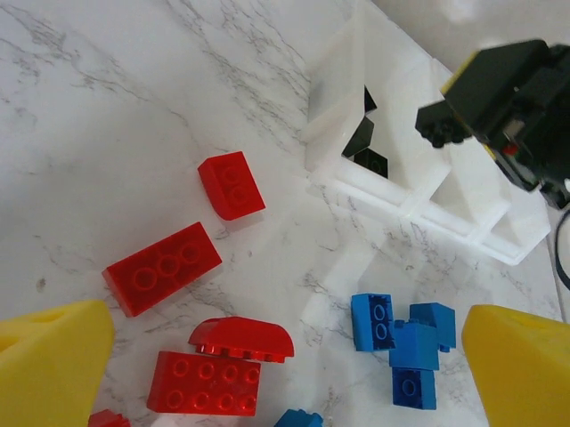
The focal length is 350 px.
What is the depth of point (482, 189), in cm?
41.2
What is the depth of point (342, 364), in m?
0.29
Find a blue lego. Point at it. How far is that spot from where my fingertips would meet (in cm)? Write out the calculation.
Where the fingertips would meet: at (287, 320), depth ≈ 9.5 cm
Blue lego: at (372, 318), depth ≈ 30.3 cm
Ahead = object depth - fingertip depth = 30.3 - 9.5 = 20.8 cm
Right of the fingertips ≈ 7.6 cm
Down from the fingertips ≈ 6.3 cm
Straight-line distance = √(ahead² + right² + down²) = √(20.8² + 7.6² + 6.3²) = 23.0 cm
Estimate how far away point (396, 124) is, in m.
0.39
